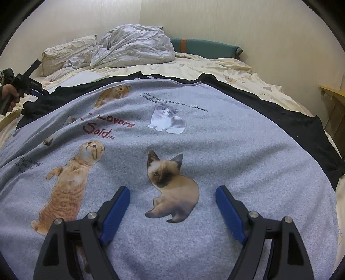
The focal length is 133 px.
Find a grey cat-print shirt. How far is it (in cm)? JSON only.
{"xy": [226, 150], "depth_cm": 13.5}
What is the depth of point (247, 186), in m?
0.108
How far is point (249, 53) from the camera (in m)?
0.658
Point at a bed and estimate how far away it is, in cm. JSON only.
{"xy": [247, 71], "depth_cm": 68.7}
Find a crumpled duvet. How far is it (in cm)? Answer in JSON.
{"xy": [133, 47], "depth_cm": 61.4}
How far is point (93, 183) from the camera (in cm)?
10.2
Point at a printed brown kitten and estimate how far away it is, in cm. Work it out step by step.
Position in the image: (172, 189)
Edge pixels: (154, 186), (198, 187)
Apparent size = √((198 - 154)² + (187 - 186)²) = 44 px
Physical size ≈ 3.9 cm
Distance from the camera = focal length · physical size / apparent size = 133 · 3.9 / 44 = 11.8 cm
